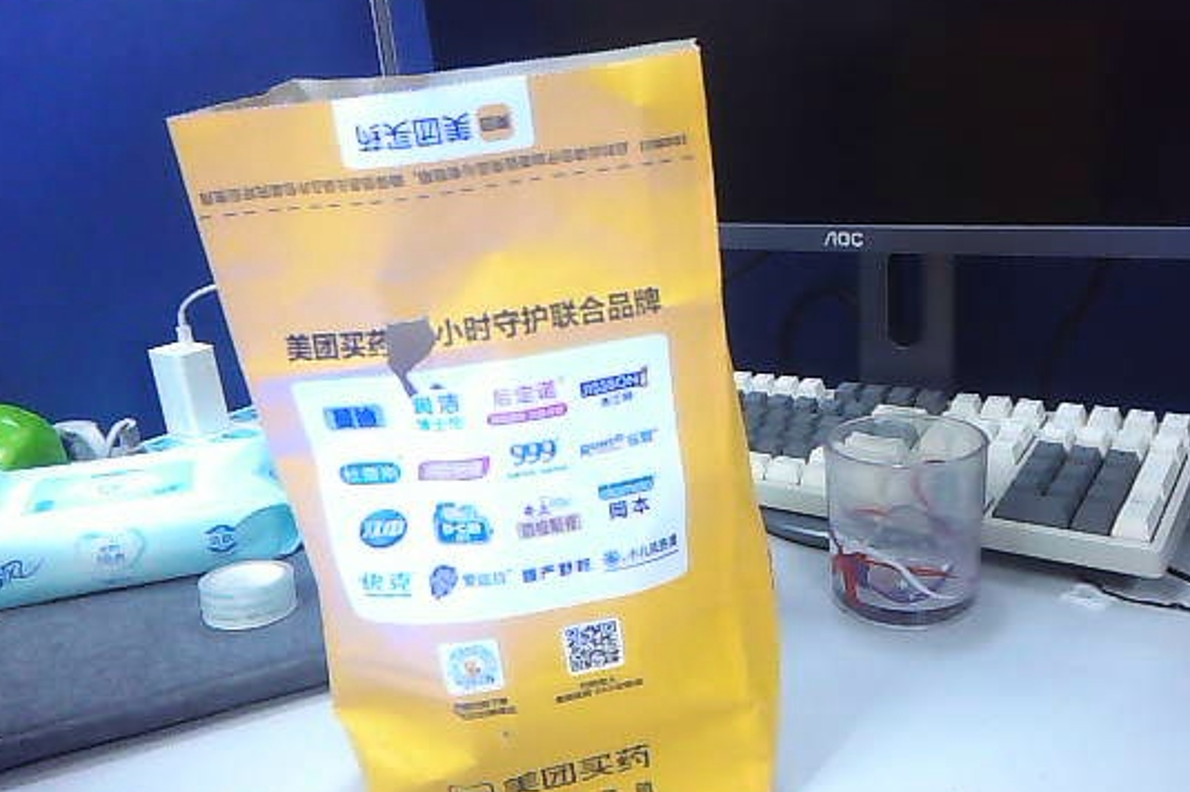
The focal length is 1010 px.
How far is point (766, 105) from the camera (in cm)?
58.9
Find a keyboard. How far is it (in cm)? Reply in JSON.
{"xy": [1093, 483], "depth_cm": 54.4}
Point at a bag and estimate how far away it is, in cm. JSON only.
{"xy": [463, 261], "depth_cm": 29.4}
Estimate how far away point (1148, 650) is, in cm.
47.3
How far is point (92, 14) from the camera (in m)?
0.746
